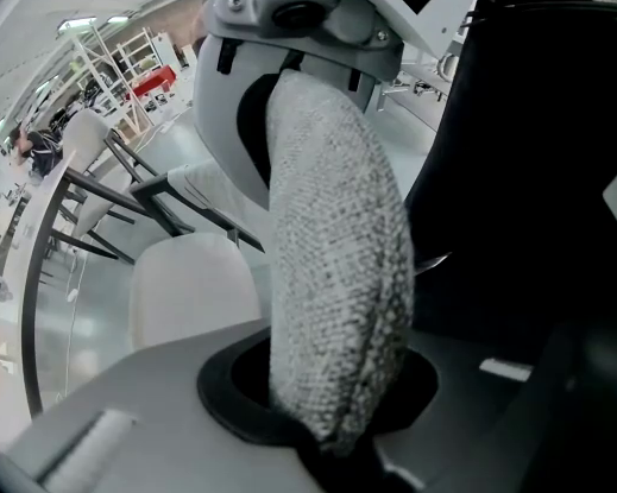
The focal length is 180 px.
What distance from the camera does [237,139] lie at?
3.59 inches

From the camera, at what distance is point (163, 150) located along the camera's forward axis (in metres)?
1.42

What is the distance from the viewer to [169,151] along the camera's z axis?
4.608 ft

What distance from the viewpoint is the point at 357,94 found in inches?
3.92

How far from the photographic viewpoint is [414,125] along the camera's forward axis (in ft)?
4.09

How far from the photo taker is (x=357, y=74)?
8.9 cm

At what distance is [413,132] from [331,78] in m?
1.66

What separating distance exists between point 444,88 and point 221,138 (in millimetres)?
1533

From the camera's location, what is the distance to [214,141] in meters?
0.09

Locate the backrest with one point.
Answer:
(337, 271)

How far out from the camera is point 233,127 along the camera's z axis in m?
0.09

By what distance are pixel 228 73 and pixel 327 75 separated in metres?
0.06

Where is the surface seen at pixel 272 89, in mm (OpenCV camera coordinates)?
(-22, -93, 82)

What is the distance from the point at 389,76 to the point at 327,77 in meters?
0.05

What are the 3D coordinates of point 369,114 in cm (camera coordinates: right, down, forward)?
(56.1, -120.6, 133.4)
